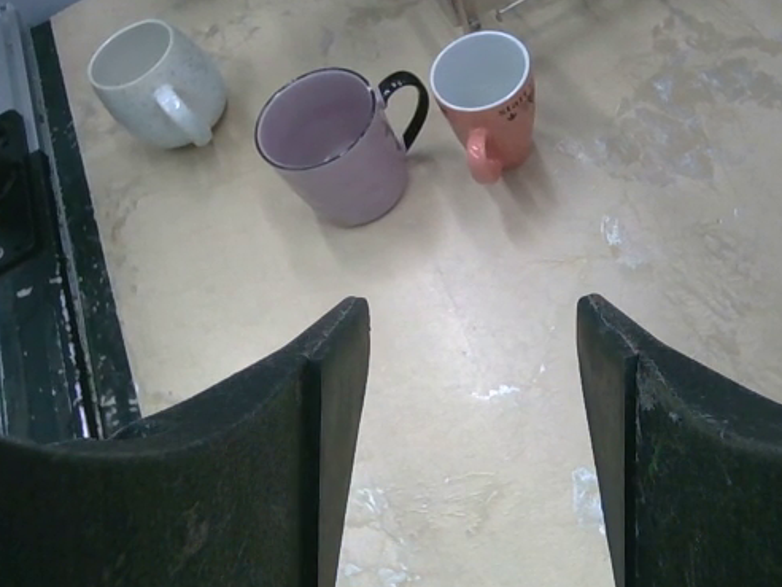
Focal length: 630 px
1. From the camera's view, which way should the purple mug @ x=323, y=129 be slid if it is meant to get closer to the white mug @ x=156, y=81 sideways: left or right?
left
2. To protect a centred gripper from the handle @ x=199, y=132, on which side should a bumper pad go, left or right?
left
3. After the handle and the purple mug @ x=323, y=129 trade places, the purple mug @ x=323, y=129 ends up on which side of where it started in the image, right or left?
left
